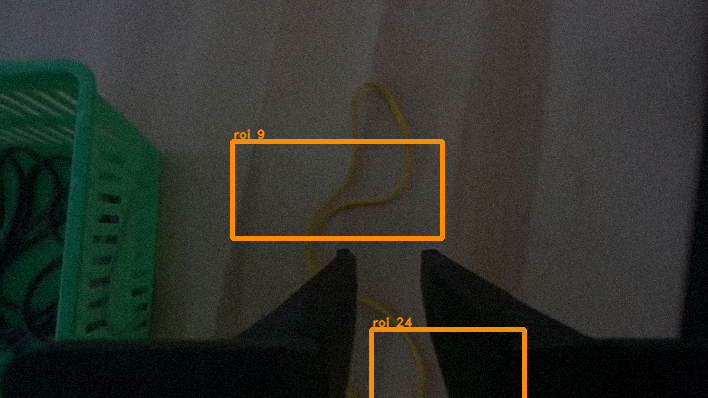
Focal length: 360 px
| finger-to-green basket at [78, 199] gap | 9.6 centimetres. |
